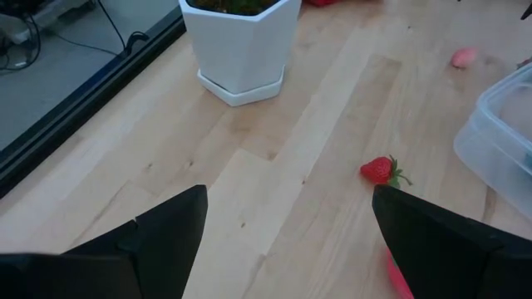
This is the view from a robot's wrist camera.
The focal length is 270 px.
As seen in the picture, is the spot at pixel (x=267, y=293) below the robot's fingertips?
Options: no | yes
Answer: yes
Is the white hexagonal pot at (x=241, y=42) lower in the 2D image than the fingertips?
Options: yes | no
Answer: no
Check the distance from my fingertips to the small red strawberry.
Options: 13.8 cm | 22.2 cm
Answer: 22.2 cm
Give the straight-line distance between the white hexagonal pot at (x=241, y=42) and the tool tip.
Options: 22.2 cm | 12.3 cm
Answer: 22.2 cm
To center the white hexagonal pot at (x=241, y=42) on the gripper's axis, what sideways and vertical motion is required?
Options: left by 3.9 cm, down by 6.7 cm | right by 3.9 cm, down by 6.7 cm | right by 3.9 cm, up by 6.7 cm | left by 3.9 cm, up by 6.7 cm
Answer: left by 3.9 cm, up by 6.7 cm
